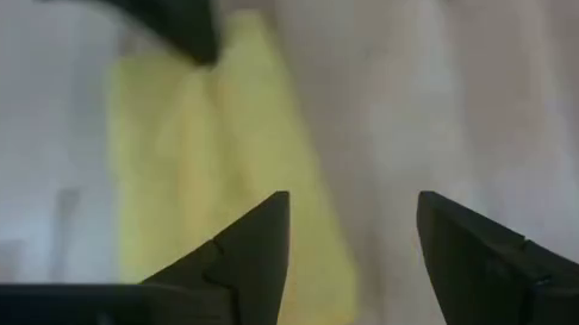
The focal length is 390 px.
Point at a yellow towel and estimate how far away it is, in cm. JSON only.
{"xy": [209, 136], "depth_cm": 20.7}
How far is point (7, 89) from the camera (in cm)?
24.9
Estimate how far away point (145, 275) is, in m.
0.195
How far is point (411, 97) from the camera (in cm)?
19.2
